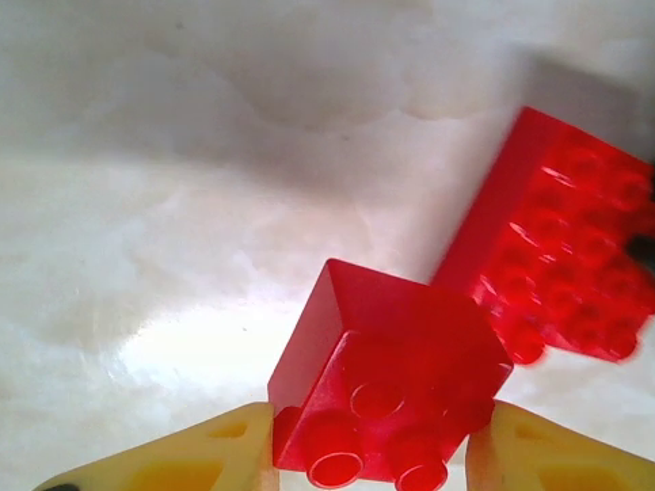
Planning a pinch grasp on the red lego at pixel x=392, y=368: how wide is it? (Unit: centimeters) Just the number. Answer: 3.5
Tell me how far into the scene the red lego at pixel x=392, y=368 sits, measured from the camera. (Unit: centimeters) Just the number. Answer: 8.0
